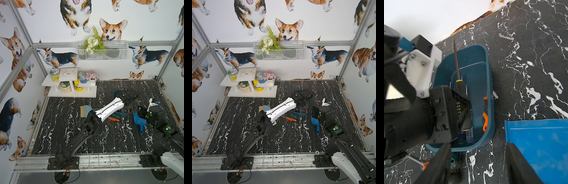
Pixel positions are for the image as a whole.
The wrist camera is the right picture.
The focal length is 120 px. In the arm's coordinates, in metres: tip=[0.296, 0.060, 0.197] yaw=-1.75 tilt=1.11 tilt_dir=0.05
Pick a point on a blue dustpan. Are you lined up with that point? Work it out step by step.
Blue dustpan: pixel (548, 149)
Going straight down, the gripper lands at: (520, 161)
Error right in the image ≈ 0.051 m
Error up in the image ≈ 0.017 m
Image right, in the arm's axes = (cos(yaw), sin(yaw)) = (cos(-1.75), sin(-1.75)) = (-0.178, -0.984)
Image up, in the arm's axes = (-sin(yaw), cos(yaw)) = (0.984, -0.178)
Move = error right * image right + error up * image up = 0.051 * (-0.178, -0.984) + 0.017 * (0.984, -0.178) = (0.008, -0.053) m
Goal = tip + move = (0.296, 0.060) + (0.008, -0.053) = (0.304, 0.007) m
Length of the move = sqrt(0.008^2 + (-0.053)^2) = 0.054 m
Lined up (within 0.02 m)? 0.054 >= 0.02, so no
